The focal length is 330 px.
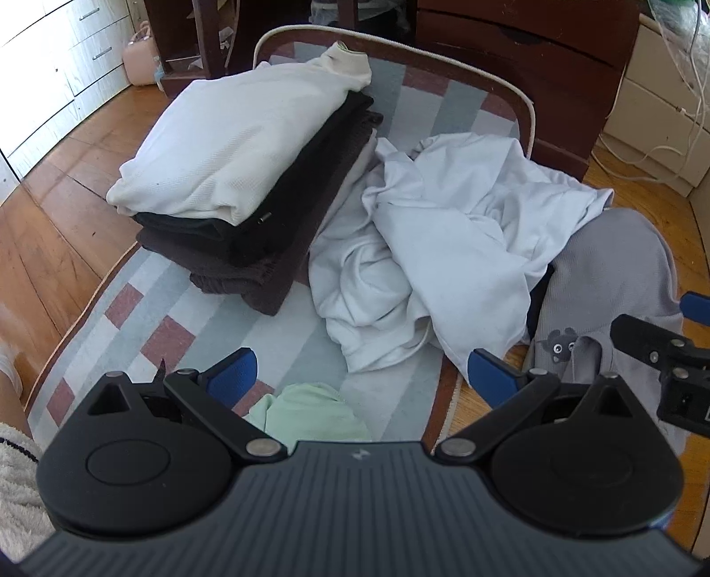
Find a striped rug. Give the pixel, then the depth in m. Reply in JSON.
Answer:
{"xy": [426, 102], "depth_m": 0.487}

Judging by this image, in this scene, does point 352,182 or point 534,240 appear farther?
point 352,182

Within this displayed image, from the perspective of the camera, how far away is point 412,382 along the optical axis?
0.36m

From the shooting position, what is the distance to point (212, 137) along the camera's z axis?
0.31 meters

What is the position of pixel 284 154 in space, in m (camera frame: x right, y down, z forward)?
(-0.077, -0.131, 0.313)

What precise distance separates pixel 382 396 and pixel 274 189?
256mm

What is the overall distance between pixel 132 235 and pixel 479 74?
654 mm

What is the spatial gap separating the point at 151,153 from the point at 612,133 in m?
0.93

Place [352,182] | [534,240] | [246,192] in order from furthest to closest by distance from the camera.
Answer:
[352,182]
[534,240]
[246,192]

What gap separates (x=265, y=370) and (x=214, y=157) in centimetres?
24.8

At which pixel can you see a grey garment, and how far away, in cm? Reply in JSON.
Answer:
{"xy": [613, 275], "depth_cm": 31.4}

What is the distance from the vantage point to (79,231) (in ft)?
1.70

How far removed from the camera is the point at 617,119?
528mm

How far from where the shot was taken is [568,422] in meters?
0.06

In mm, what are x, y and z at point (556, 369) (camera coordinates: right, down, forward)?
(222, 97, 316)

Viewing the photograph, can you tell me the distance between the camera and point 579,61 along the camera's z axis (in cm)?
33.4

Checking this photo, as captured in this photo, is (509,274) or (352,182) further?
(352,182)

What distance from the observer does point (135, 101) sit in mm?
874

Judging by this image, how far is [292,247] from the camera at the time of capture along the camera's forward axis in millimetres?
365

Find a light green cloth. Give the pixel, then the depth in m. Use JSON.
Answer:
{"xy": [306, 413], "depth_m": 0.304}
